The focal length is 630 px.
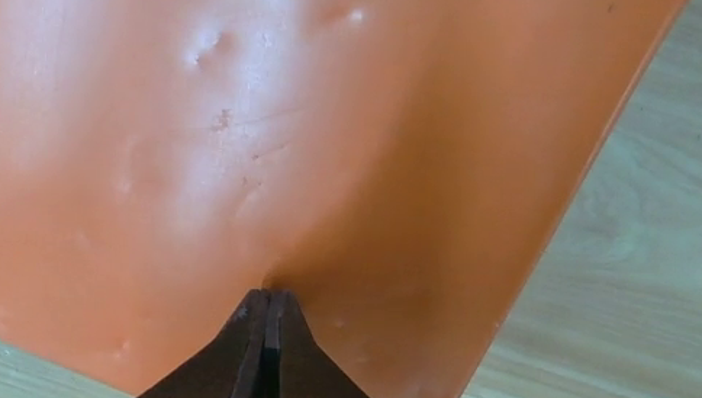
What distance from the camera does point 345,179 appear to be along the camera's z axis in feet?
0.466

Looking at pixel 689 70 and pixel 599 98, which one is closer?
pixel 599 98

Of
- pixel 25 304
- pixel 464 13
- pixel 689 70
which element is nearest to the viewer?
pixel 464 13

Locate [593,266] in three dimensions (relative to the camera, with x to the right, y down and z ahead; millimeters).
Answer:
(78, 22, 207)

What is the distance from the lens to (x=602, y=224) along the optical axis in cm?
20.2

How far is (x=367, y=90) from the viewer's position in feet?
0.452

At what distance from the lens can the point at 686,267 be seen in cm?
20.4

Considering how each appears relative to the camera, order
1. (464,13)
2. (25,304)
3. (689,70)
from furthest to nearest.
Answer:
1. (689,70)
2. (25,304)
3. (464,13)

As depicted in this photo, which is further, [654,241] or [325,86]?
[654,241]

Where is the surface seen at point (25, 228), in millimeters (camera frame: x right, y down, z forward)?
(-84, 8, 154)

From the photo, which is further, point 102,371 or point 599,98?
point 102,371

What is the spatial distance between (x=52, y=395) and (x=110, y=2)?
0.607 feet

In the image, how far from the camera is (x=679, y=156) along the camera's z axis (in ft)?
0.634

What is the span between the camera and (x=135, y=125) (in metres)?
0.144

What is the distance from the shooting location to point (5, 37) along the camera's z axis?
0.468 ft

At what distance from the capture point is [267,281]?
149mm

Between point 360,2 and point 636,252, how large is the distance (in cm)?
12.6

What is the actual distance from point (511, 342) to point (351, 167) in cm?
11.0

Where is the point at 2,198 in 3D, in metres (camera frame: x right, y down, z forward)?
(-0.089, 0.000, 0.152)

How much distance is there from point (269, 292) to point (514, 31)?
77mm

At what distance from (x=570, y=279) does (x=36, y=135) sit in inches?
6.53

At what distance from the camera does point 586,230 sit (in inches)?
8.00

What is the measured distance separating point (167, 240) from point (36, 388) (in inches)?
5.94
